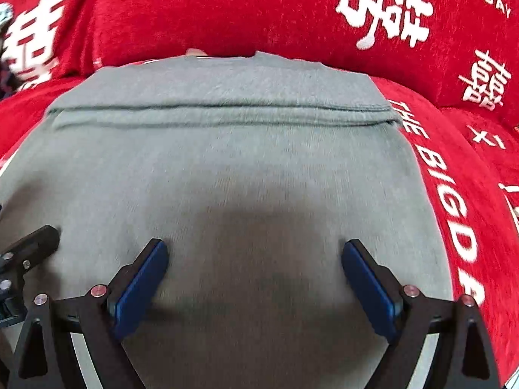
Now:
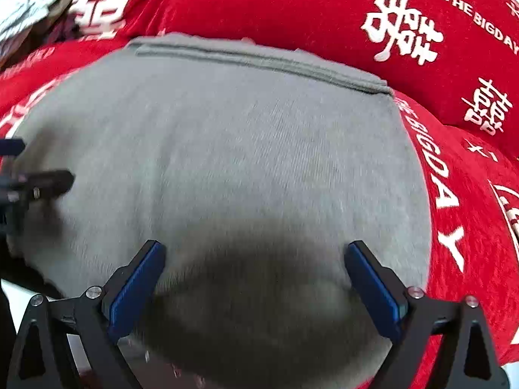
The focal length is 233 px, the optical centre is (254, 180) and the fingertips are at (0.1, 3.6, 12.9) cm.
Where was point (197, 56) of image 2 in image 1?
[121, 123]
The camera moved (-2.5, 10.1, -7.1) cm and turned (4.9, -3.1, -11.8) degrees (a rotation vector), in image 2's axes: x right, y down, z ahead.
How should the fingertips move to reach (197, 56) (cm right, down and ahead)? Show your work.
In image 1: (121, 123)
Lens distortion: too large to triangulate
Depth ≈ 26.3 cm
Right of the camera ≈ -7.4 cm
Down from the camera ≈ -15.9 cm
From the fingertips = (right, down, depth) - fingertips = (-7.4, -15.9, 26.3) - (0.1, 3.6, 12.9) = (-7.5, -19.5, 13.4) cm
Would closing now pinch that exact spot? no
